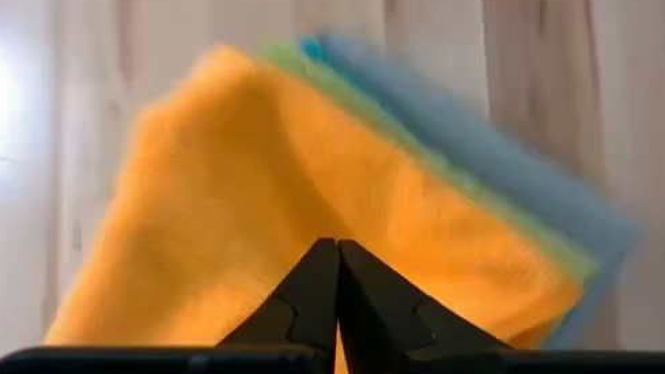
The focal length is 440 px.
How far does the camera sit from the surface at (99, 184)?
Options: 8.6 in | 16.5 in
8.6 in

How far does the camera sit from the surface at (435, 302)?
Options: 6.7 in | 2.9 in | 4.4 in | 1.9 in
2.9 in

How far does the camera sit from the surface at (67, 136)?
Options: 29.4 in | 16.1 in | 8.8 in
8.8 in

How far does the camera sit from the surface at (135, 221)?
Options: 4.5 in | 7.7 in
7.7 in

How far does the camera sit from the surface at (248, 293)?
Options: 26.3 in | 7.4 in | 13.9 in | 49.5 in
7.4 in

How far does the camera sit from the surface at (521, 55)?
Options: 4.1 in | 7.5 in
7.5 in

